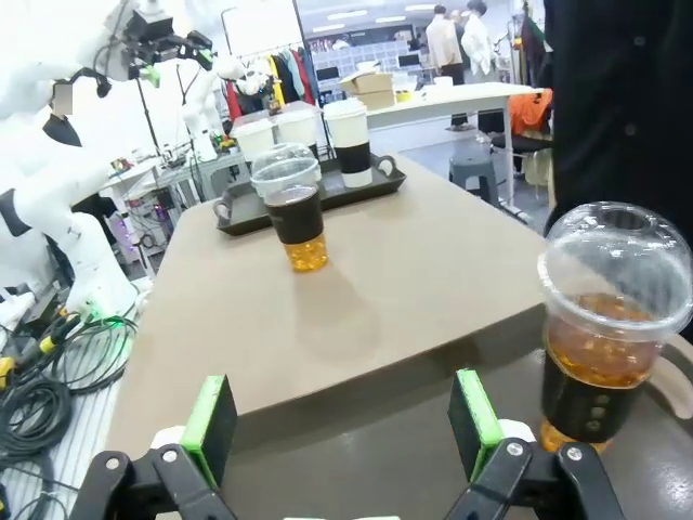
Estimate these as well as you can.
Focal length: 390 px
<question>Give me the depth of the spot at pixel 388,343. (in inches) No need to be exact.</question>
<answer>16 inches</answer>
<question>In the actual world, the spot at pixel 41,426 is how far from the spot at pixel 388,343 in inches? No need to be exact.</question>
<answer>26 inches</answer>
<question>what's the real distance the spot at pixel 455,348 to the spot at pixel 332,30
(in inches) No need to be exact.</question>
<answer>214 inches</answer>
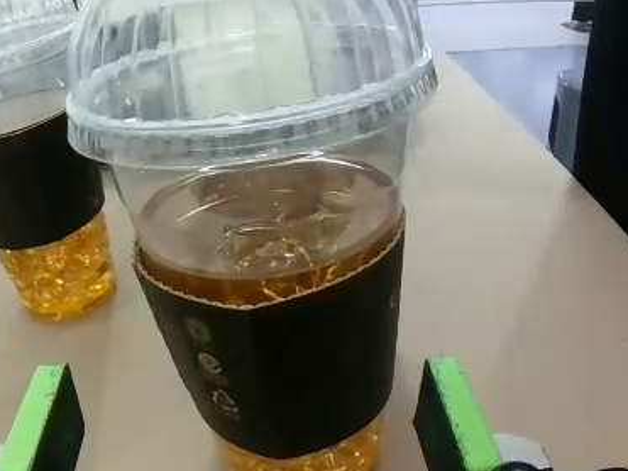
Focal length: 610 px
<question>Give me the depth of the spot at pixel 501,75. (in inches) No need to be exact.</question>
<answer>136 inches</answer>
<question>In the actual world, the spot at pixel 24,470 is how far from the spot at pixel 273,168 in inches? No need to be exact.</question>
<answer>3 inches</answer>
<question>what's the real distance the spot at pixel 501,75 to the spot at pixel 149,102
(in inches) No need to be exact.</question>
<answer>144 inches</answer>
